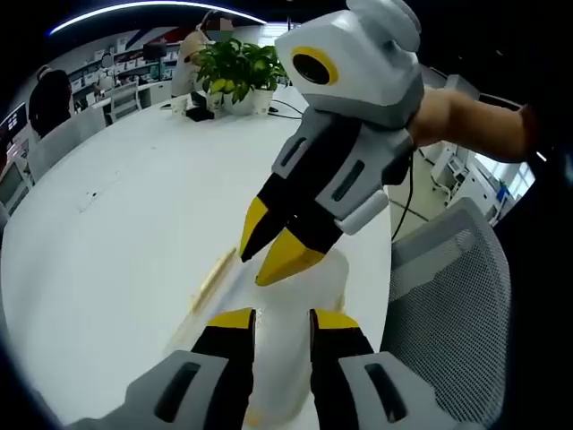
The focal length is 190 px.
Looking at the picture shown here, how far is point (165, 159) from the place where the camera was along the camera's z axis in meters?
0.37

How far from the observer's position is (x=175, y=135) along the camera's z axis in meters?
0.45

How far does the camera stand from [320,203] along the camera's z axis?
0.10 metres

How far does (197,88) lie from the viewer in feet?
3.36

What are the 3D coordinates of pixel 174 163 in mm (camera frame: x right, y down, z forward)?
(-242, -129, 357)

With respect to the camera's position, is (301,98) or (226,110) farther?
(301,98)

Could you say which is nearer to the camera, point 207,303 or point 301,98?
point 207,303

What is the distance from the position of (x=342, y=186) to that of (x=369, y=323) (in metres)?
0.20

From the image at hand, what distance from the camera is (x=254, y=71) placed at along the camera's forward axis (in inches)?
18.69

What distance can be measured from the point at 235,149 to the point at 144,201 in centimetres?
24.7

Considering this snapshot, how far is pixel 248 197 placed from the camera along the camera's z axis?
318 mm

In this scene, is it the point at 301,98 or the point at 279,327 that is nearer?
the point at 279,327

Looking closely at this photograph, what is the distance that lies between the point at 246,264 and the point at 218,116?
1.990 ft

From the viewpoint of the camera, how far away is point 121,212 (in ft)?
0.80

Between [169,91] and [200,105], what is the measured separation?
8.448 feet

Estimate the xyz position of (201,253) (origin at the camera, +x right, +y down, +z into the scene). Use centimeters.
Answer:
(-10.7, 4.1, 23.2)

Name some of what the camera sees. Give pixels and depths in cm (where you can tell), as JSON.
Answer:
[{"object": "clear food container", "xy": [300, 296]}, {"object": "yellow latch", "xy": [213, 279], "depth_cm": 20.7}, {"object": "white table", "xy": [116, 233]}]

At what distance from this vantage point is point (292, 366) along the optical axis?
15.7cm
